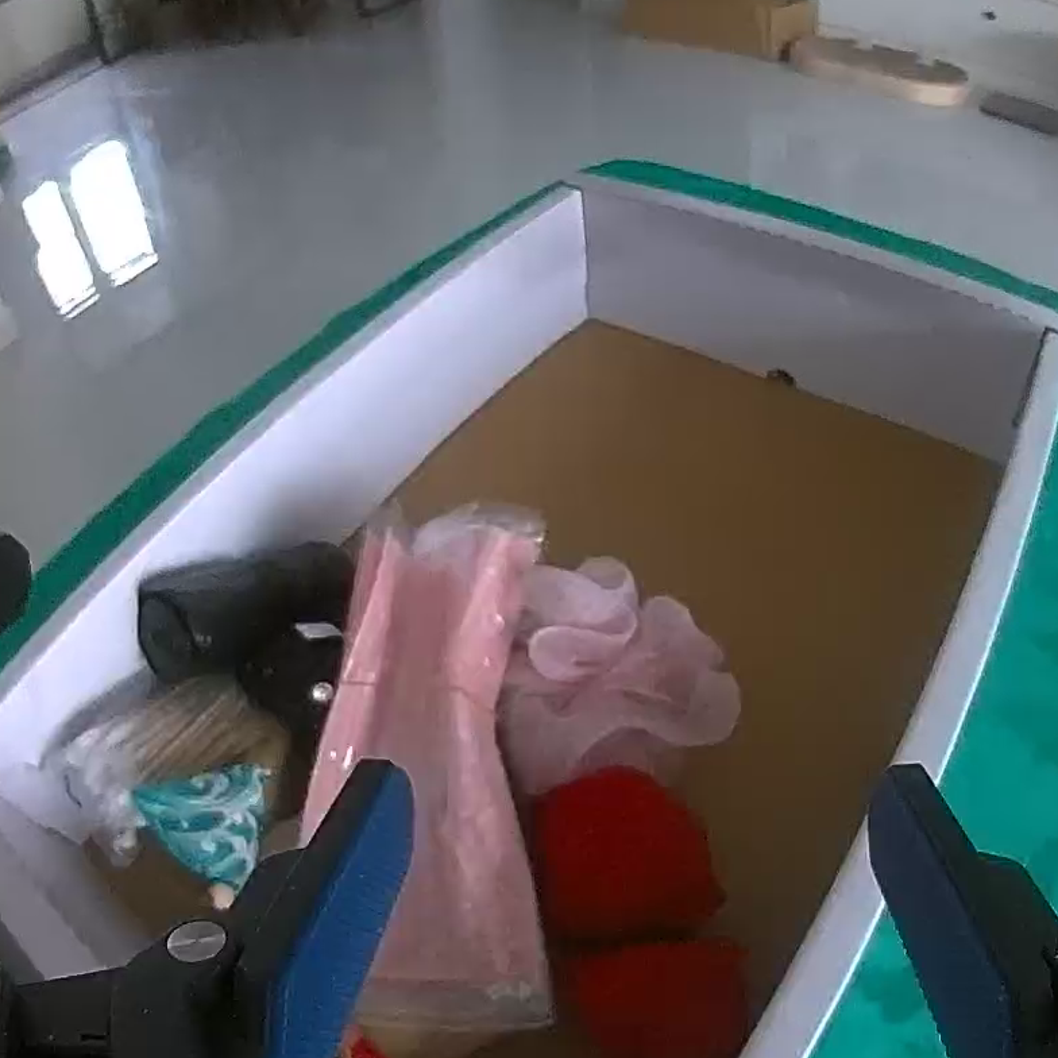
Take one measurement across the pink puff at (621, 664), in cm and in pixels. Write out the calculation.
Actual span ~ 7.7 cm
Opposite edges: (505, 686), (721, 647)
Span in pixels = sqrt((721 - 505)**2 + (686 - 647)**2) = 219 px
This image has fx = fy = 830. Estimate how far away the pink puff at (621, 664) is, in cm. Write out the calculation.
Depth = focal length * actual span / span in pixels = 830 * 7.7 / 219 = 29.2 cm
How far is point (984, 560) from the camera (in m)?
0.266
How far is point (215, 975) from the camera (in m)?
0.066
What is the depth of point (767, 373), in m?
0.472
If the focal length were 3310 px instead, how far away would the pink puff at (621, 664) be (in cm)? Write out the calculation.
Depth = focal length * actual span / span in pixels = 3310 * 7.7 / 219 = 116.4 cm
